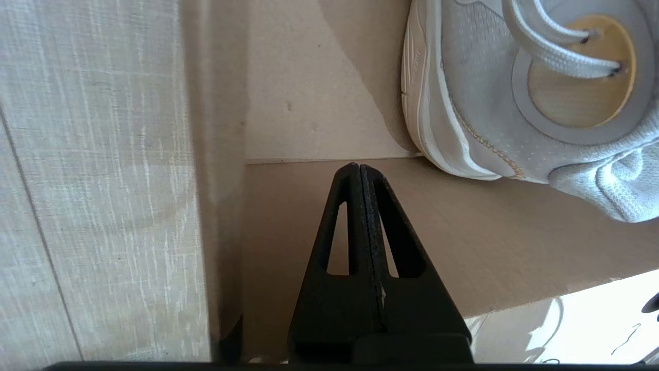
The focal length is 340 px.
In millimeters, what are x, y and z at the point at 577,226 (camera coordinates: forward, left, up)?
(171, -128, -19)

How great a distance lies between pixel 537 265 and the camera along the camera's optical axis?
144 mm

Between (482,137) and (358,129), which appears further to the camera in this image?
(358,129)

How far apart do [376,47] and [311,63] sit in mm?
37

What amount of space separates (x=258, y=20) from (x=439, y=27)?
8.2 centimetres

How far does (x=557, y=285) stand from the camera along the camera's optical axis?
0.136 metres

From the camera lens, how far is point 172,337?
0.830ft

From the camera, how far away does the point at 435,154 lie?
0.178 meters

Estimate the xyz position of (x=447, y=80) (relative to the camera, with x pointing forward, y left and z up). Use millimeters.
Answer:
(151, -54, 50)

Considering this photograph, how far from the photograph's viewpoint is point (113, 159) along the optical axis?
171 millimetres

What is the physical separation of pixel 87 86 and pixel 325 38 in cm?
11.3

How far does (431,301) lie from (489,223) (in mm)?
105

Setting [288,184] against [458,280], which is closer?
[458,280]

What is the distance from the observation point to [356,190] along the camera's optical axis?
11.5 cm

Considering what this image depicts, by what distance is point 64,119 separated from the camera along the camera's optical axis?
0.154 meters

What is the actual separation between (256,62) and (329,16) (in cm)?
4.3

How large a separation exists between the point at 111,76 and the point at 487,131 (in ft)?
0.558

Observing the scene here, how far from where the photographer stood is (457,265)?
0.455 feet

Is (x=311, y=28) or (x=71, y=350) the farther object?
(x=71, y=350)

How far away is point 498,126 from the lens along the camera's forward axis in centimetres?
14.2

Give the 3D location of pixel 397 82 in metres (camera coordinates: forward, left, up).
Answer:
(0.194, -0.040, 0.062)
